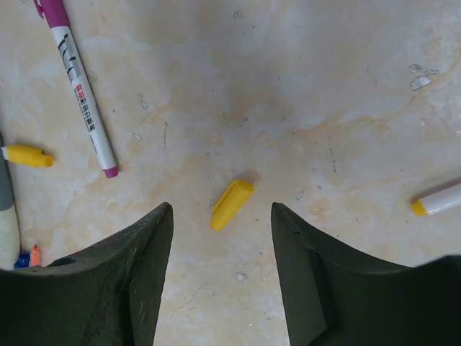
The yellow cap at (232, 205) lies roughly 3.4 centimetres from the fingertips.
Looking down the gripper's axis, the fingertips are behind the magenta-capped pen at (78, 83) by 8.0 centimetres.
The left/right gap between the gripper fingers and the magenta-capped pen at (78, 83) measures 9.4 centimetres left.
